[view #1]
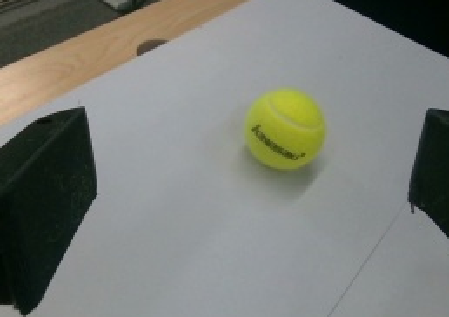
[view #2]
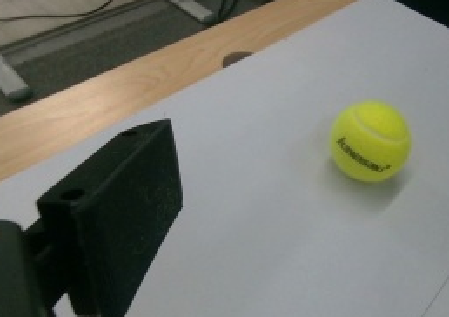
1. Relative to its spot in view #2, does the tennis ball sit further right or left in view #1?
Left
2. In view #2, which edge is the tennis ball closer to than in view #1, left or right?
Right
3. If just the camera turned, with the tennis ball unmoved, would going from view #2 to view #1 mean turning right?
Yes
